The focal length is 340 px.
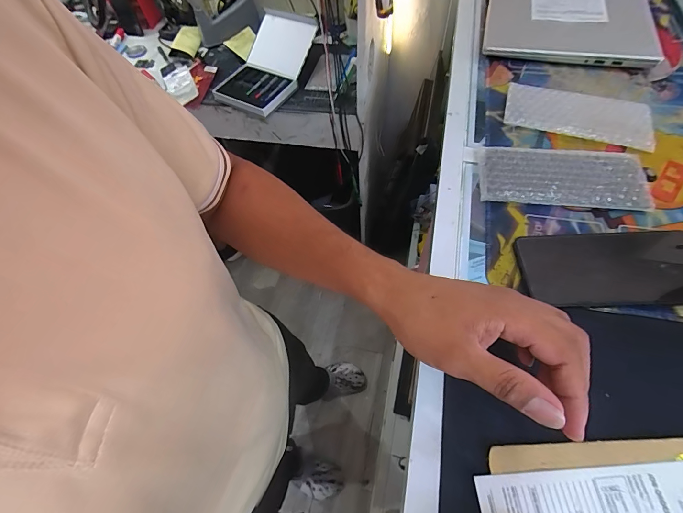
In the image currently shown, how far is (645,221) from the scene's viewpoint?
0.346m

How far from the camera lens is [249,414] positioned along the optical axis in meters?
0.305

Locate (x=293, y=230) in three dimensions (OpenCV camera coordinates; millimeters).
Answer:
(-45, -24, 323)

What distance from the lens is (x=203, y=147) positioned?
305 millimetres

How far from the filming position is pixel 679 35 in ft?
1.667

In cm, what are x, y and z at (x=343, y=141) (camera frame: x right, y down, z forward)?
(0.6, -33.3, 99.0)

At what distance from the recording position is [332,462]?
119.8cm

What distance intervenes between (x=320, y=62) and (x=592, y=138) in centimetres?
76.0

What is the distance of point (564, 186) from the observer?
37.3cm

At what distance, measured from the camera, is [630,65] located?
46.2 cm

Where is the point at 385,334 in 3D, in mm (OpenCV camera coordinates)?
(178, 313, 1380)

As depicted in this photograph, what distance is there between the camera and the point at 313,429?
1.273 m

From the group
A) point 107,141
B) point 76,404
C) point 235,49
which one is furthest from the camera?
point 235,49

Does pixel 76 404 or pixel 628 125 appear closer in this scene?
pixel 76 404

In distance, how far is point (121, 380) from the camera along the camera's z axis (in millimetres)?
177

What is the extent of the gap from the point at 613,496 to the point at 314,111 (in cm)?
91.9

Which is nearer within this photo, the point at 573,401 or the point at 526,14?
the point at 573,401

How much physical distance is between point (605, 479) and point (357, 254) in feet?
0.787

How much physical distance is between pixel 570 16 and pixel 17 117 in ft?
2.283

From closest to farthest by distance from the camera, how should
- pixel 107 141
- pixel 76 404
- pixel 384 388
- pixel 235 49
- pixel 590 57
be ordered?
1. pixel 76 404
2. pixel 107 141
3. pixel 590 57
4. pixel 235 49
5. pixel 384 388

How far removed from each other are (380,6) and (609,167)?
24.42 inches

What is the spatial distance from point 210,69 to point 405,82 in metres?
0.723
